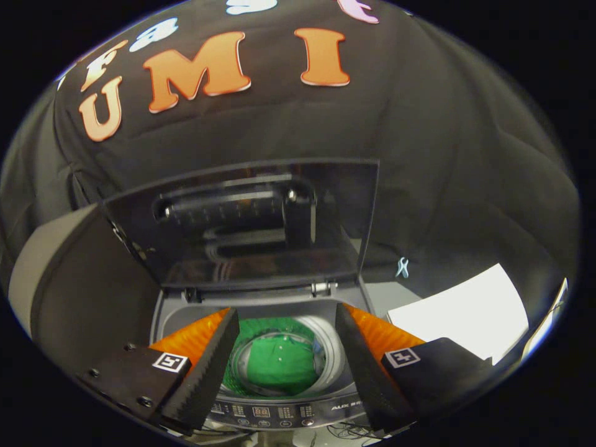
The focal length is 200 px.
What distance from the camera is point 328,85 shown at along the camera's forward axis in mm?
523

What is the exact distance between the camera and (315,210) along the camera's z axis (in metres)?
0.25

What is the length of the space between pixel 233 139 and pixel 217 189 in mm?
530

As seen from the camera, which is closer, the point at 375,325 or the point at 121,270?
the point at 375,325

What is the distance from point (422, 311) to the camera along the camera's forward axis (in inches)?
10.28

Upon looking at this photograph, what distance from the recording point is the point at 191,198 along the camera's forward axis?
218 millimetres

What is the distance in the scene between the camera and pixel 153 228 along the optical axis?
23.8cm

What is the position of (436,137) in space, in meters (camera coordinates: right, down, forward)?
(0.590, -0.420, 0.632)

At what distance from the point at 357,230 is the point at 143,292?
40.5 centimetres

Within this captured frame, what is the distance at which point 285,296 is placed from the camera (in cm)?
31.9

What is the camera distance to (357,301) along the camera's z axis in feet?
0.99

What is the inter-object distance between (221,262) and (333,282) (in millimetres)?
184

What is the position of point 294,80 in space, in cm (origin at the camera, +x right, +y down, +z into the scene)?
(-0.1, -53.8, 50.4)

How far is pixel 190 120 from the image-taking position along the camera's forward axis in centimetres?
55.7

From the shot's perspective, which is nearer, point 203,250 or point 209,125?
point 203,250

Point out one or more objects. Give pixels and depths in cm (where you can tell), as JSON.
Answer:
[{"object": "top-loading washing machine", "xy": [280, 413]}, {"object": "green clothes", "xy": [275, 366]}, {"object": "white sheet", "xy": [460, 313]}, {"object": "small metal hinge", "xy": [323, 287], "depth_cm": 32.0}, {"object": "washing machine lid", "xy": [243, 223], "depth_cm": 24.8}, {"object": "drum", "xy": [326, 347]}]

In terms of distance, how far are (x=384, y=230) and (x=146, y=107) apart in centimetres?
122.3
